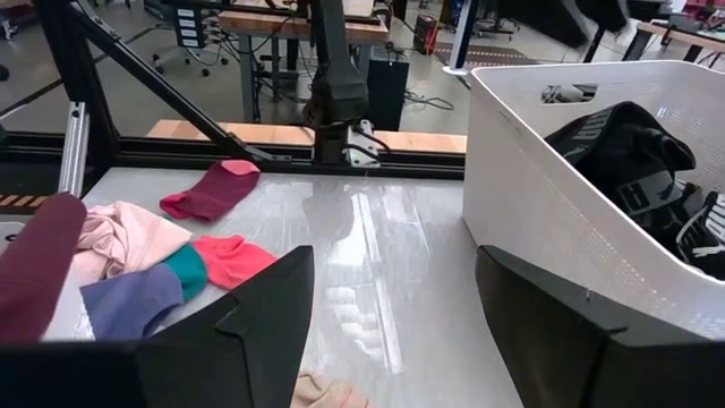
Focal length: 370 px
How far are you from the coral-red garment at (x=235, y=260)? Measure from the fingertips. (Unit: inches)
Answer:
roughly 14.5 inches
How far are you from the pink garment at (x=129, y=239)? Measure from the fingertips. (Unit: inches)
Answer:
roughly 15.8 inches
How far are you from the grey garment at (x=131, y=299)? Measure from the fingertips. (Unit: inches)
Answer:
roughly 13.4 inches
